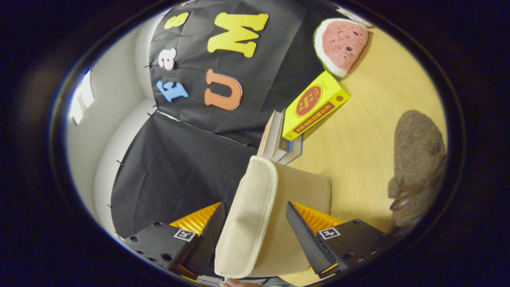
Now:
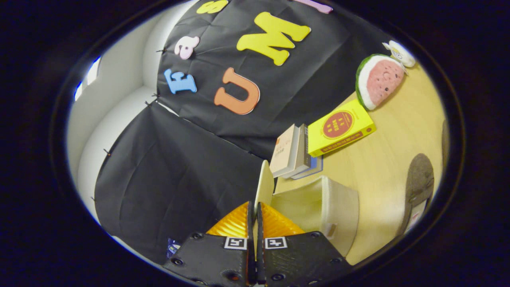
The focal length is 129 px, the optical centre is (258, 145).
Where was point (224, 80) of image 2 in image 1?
[208, 81]
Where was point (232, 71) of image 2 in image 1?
[212, 72]
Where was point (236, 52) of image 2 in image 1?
[209, 54]
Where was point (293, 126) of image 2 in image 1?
[274, 112]
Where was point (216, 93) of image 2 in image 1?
[204, 94]
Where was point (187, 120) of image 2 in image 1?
[187, 123]
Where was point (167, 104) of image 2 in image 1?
[168, 112]
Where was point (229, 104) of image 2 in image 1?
[218, 102]
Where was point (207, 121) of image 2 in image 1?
[204, 121]
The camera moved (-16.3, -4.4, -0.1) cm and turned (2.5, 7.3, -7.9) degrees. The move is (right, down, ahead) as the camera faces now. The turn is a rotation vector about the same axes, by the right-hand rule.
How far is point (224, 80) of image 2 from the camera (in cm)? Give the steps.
Match in image 1: (208, 81)
Lens distortion: too large to triangulate
Depth ~ 76.7 cm
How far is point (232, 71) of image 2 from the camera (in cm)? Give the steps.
Match in image 1: (212, 72)
Lens distortion: too large to triangulate
Depth ~ 70.0 cm
